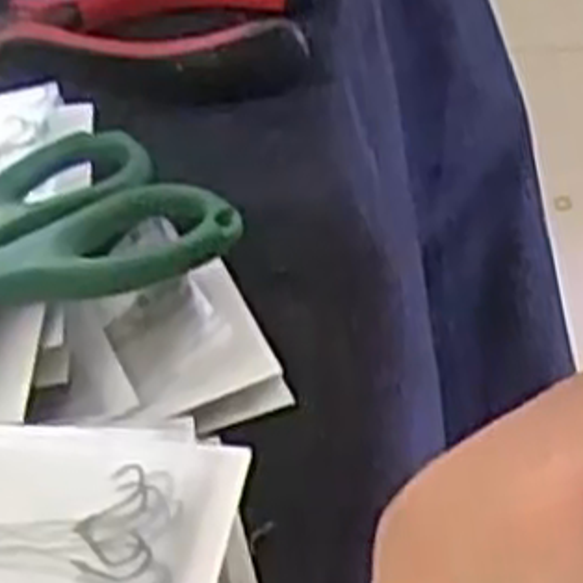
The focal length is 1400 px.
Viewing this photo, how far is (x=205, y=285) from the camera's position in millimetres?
284

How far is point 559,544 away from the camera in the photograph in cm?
14.6

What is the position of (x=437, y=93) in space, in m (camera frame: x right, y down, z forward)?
(0.053, -0.071, 0.517)

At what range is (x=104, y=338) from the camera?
0.291m

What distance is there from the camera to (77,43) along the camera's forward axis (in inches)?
14.65

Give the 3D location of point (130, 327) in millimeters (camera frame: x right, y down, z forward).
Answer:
(-33, 8, 293)

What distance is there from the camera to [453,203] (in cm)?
55.8

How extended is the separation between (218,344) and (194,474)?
0.135 ft

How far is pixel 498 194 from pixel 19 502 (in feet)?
1.161

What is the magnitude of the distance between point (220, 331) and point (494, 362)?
372 mm

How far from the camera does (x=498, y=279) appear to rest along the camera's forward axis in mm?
600

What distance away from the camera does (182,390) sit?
277 mm

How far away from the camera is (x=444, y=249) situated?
1.896 feet

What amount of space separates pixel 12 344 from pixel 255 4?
15.3cm

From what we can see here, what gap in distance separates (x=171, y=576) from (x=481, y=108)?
0.341m

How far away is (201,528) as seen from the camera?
235mm

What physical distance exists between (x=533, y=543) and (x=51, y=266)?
0.148 metres

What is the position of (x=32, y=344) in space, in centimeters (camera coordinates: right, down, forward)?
(-5.1, 1.1, 27.9)
